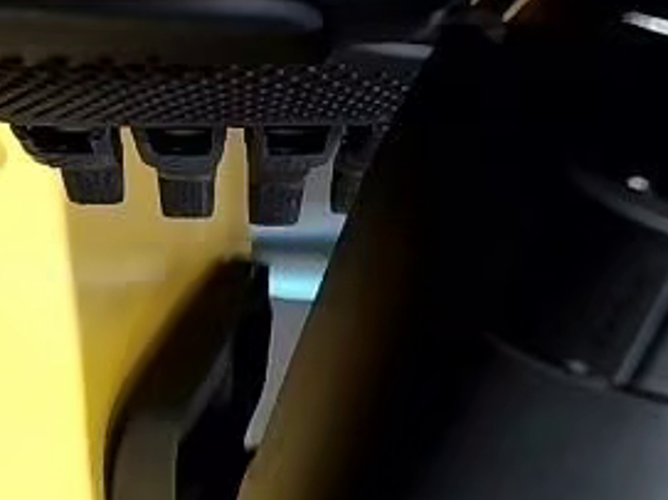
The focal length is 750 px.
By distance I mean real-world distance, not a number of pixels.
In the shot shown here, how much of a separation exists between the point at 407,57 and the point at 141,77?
1.19 inches

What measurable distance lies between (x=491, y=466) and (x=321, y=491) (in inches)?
0.63

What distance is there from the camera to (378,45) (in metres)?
0.07

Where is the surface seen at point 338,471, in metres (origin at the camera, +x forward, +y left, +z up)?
(0.068, 0.000, -0.020)

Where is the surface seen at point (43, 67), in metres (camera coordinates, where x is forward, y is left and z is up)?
(0.083, 0.034, 0.021)

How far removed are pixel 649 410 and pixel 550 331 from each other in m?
0.01

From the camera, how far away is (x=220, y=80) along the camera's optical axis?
0.09 meters

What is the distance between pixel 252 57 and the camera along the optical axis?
72mm

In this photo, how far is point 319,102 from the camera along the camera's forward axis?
9.0cm

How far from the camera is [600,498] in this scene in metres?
0.07

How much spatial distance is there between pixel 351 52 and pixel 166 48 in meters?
0.02

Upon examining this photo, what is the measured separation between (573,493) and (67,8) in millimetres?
60

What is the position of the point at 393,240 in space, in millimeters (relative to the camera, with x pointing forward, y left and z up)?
(65, -5, 1)

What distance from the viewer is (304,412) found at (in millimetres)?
72

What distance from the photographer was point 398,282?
0.210ft

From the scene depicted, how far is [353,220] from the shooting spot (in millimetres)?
70

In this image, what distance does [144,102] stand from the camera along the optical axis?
0.302ft
